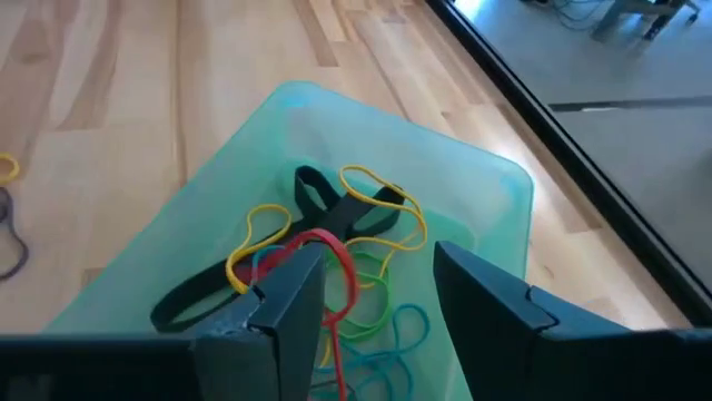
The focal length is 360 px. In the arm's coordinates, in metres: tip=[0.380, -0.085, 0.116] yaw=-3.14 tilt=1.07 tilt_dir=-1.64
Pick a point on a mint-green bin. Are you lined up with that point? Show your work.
Mint-green bin: at (309, 127)
Going straight down, the gripper lands at: (345, 373)
Gap right in the picture ~ -0.035 m
Gap up in the picture ~ 0.169 m
Picture right, in the arm's axes = (cos(yaw), sin(yaw)) = (cos(-3.14), sin(-3.14)) = (-1.000, -0.002)
Picture up, in the arm's axes = (-sin(yaw), cos(yaw)) = (0.002, -1.000)
Move = gap right * picture right + gap up * picture up = -0.035 * (-1.000, -0.002) + 0.169 * (0.002, -1.000) = (0.035, -0.169) m
Target = tip + move = (0.380, -0.085) + (0.035, -0.169) = (0.415, -0.254) m
Distance to move = sqrt(0.035**2 + (-0.169)**2) = 0.173 m
Lined up (within 0.02 m)? 0.173 >= 0.02, so no
